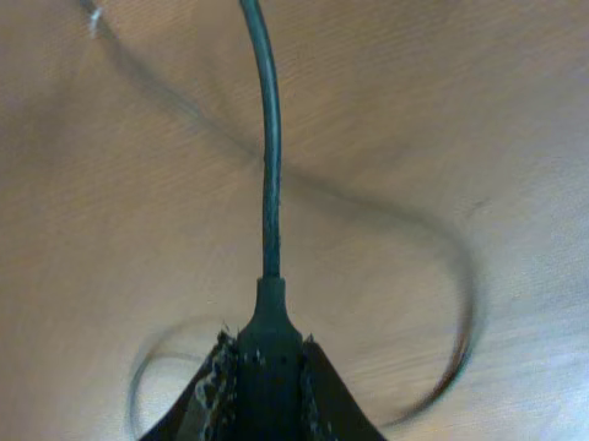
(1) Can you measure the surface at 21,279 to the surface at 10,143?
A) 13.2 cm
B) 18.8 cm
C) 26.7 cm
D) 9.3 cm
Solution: D)
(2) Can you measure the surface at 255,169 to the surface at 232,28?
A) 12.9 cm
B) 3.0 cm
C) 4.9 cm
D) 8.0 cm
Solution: D)
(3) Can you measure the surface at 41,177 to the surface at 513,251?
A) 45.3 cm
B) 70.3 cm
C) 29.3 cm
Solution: C)
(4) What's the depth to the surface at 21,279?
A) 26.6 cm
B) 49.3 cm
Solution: A)
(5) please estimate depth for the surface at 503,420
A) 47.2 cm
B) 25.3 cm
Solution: B)
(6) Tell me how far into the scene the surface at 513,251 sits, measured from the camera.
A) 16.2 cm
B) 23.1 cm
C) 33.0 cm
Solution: B)
